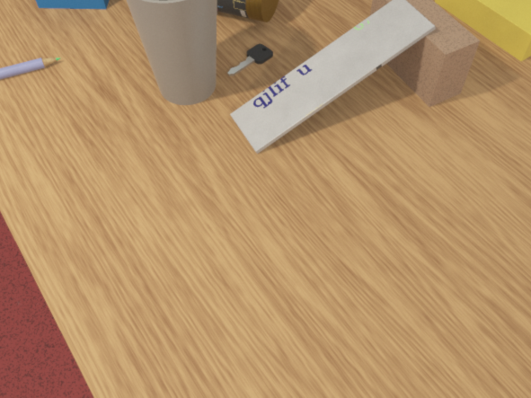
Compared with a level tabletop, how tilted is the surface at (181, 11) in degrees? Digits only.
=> 84
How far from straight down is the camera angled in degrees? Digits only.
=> 35
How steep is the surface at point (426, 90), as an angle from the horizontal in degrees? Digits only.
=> 90
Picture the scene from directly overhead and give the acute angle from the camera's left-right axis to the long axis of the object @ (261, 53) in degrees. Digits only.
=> 44
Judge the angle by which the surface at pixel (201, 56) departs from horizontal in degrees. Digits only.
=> 84
